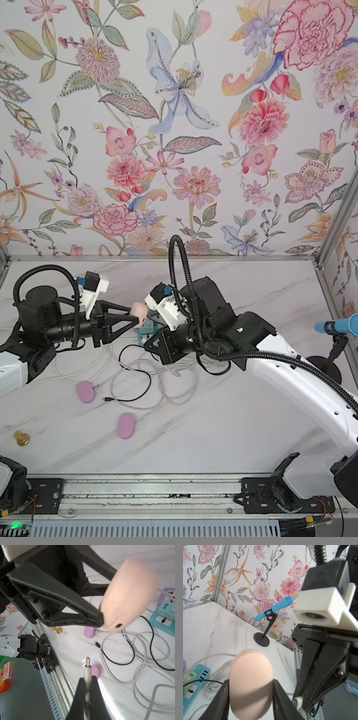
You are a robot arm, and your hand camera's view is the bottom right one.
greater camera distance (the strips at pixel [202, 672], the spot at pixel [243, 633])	The spot at pixel [243, 633].
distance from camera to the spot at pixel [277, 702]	3.1 in.
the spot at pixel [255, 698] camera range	3.2 in.
